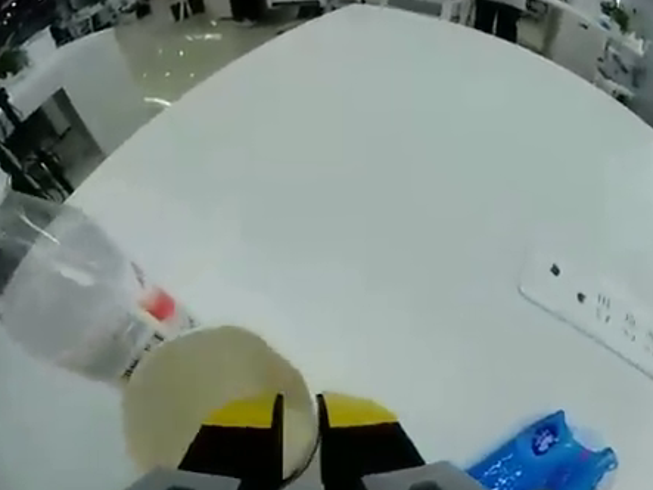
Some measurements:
How much distance lies between the surface at x=314, y=149 and the surface at x=394, y=235, point to point (inches)? Just the number.
4.6
what depth is the surface at x=317, y=316 at
Measure in inches. Just the number.
7.7
Depth-wise, which is further back, the surface at x=394, y=235 or the surface at x=176, y=25?
surface at x=176, y=25
What's nearer the camera in this picture, the surface at x=64, y=450 or the surface at x=314, y=149?
surface at x=64, y=450
